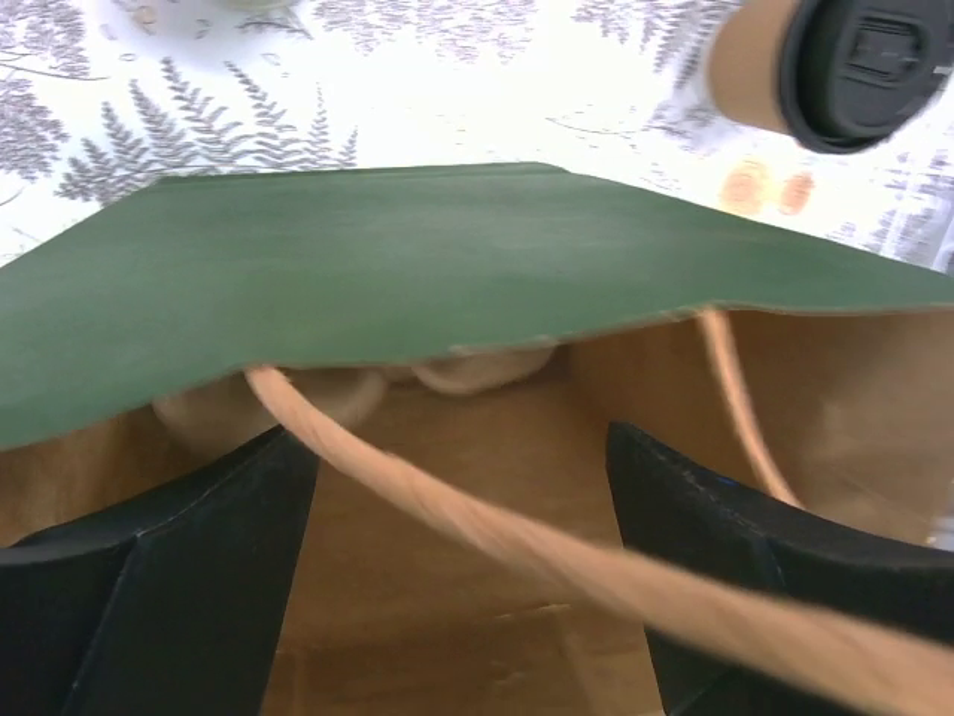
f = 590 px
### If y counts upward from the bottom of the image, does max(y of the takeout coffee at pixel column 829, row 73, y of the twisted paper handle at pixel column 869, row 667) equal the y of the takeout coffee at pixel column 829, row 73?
yes

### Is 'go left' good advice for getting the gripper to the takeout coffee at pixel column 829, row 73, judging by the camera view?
no

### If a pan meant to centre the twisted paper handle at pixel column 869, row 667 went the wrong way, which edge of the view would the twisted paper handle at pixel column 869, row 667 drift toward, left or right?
right

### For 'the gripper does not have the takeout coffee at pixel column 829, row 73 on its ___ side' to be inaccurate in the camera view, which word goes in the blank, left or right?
right

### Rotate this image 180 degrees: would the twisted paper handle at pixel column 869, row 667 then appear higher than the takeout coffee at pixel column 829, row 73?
yes

